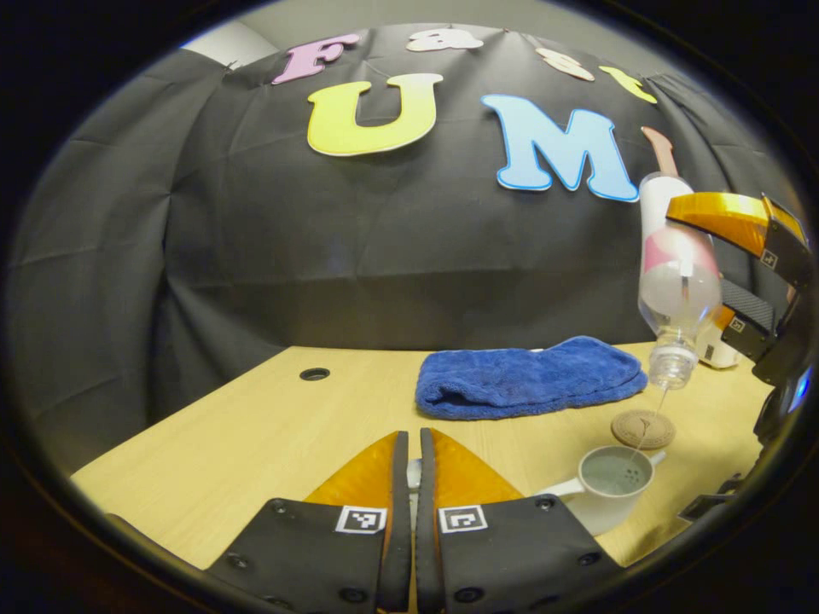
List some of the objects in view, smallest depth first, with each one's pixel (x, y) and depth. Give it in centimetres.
- blue towel: [577, 372]; 36.9 cm
- blue letter M: [526, 130]; 46.6 cm

